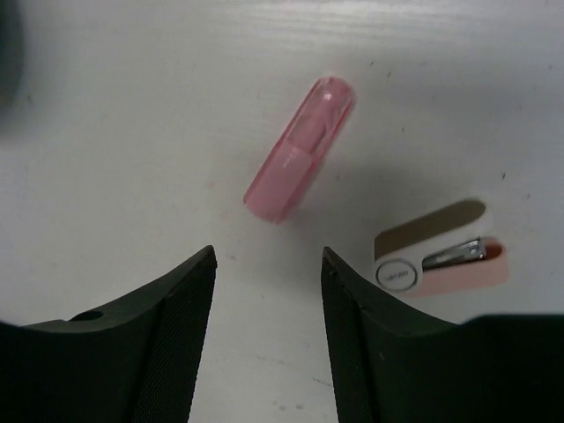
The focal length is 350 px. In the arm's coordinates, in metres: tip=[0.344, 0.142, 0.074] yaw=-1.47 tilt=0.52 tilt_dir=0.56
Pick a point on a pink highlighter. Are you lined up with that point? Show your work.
Pink highlighter: at (285, 176)
Where the gripper would land: (297, 204)
Offset right in the image: about -0.005 m
Offset up in the image: about 0.020 m
Image right, in the arm's axes = (cos(yaw), sin(yaw)) = (cos(-1.47), sin(-1.47)) = (0.101, -0.995)
Image up, in the arm's axes = (-sin(yaw), cos(yaw)) = (0.995, 0.101)
Move = offset right * image right + offset up * image up = -0.005 * (0.101, -0.995) + 0.020 * (0.995, 0.101) = (0.019, 0.007) m
Goal = tip + move = (0.344, 0.142) + (0.019, 0.007) = (0.363, 0.149) m
Distance to move = sqrt(0.019^2 + 0.007^2) = 0.02025 m
Lined up (within 0.02 m)? 0.02025 >= 0.02, so no
